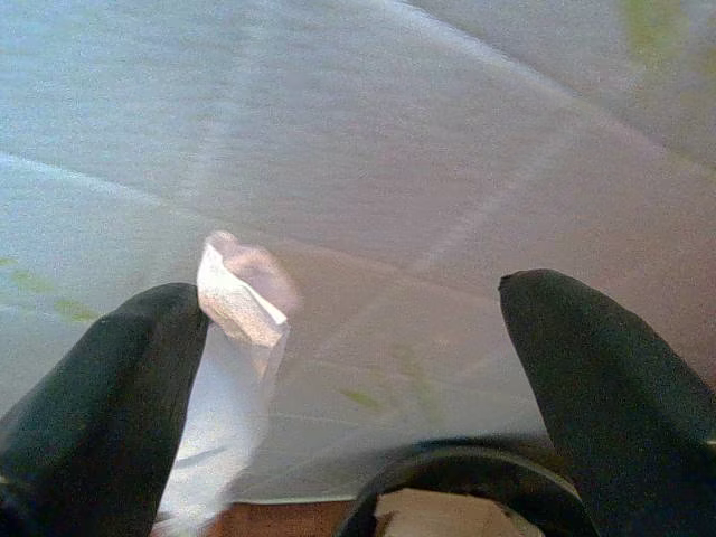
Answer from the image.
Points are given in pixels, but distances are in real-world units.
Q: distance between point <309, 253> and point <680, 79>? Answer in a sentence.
The segment joining point <309, 253> and point <680, 79> has a length of 13.3 centimetres.
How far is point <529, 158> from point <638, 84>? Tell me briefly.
Straight-line distance, point <529, 158> to point <638, 84>: 3.6 centimetres.
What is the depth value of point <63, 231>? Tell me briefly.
In camera coordinates, point <63, 231> has a depth of 16.4 centimetres.
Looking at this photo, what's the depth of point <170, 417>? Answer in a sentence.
The distance from the camera to point <170, 417> comes out to 7.9 centimetres.
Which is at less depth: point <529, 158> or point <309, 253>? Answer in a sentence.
In the depth comparison of point <529, 158> and point <309, 253>, the closer one is point <529, 158>.
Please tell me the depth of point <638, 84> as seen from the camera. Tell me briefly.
In camera coordinates, point <638, 84> has a depth of 13.2 centimetres.
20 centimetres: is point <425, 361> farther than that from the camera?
Yes
